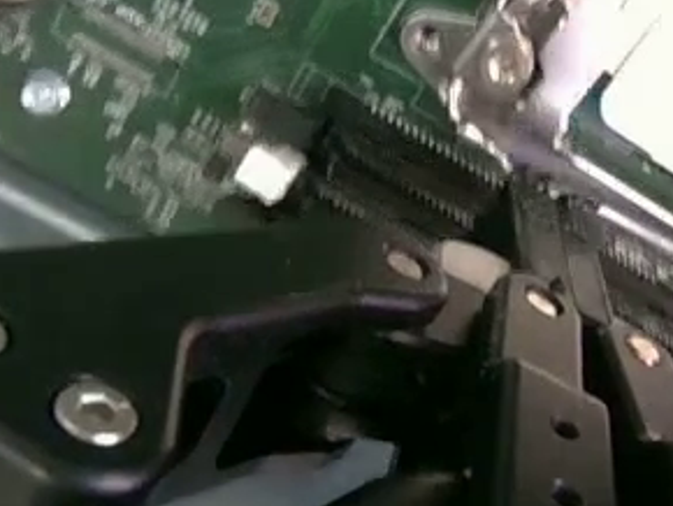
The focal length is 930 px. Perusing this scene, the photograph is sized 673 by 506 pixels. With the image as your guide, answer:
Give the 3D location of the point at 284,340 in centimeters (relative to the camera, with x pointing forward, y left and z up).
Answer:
(9.7, 0.5, -0.9)

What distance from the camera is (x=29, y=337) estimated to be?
0.253 feet

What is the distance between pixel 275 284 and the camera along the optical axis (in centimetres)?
9.7

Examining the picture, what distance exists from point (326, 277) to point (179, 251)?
0.053ft

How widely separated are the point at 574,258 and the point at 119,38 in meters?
0.087

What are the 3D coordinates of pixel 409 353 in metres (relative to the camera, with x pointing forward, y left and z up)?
(0.108, -0.009, -0.012)

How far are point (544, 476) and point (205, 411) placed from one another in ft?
0.112

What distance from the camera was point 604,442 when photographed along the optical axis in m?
0.091

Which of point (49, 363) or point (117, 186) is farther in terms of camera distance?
point (117, 186)

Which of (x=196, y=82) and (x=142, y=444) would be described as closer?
(x=142, y=444)

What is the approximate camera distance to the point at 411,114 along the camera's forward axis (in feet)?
0.538

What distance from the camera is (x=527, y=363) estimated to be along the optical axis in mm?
102

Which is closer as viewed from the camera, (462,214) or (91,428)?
(91,428)

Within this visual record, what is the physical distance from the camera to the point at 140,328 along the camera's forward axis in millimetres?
83

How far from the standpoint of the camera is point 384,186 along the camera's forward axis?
6.65 inches

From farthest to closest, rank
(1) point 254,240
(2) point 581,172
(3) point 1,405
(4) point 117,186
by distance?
(4) point 117,186, (2) point 581,172, (1) point 254,240, (3) point 1,405

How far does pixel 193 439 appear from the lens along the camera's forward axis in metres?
0.093

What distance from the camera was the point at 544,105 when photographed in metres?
0.152

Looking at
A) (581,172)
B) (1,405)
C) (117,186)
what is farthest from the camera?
(117,186)

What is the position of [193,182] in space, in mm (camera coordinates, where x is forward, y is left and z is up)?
(179, 26, 13)

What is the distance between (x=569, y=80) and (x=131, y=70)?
77mm

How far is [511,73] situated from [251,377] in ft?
0.259

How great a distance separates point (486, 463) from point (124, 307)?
0.116 feet
